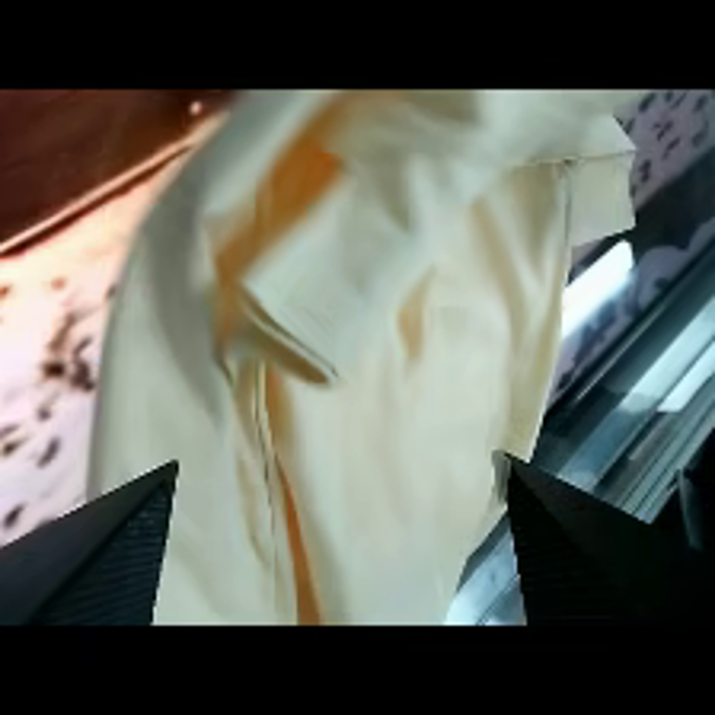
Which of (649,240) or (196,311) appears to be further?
(649,240)

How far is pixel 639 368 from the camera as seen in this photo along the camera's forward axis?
635 mm

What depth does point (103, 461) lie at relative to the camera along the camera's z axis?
331 mm

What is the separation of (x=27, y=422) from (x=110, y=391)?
3.6cm

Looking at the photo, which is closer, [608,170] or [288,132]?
[288,132]

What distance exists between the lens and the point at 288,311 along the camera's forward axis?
37.4 cm

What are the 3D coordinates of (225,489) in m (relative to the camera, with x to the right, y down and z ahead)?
(-0.053, 0.059, 0.377)

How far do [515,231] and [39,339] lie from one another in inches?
12.01

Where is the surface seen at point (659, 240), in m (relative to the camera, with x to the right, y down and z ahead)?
(0.276, -0.109, 0.650)

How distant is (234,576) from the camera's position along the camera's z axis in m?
0.388

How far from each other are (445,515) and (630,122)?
33.3 cm

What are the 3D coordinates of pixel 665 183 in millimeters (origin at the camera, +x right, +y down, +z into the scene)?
(275, -154, 633)

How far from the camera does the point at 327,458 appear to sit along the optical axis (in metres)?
0.410

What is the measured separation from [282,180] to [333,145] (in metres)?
0.035

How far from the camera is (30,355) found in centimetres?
30.3

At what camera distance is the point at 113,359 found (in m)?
0.326

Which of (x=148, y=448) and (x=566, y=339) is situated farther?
(x=566, y=339)

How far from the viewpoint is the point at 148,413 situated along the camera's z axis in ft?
1.116

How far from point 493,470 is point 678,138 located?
33.6cm

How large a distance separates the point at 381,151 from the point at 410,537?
228 millimetres

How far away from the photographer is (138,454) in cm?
34.1
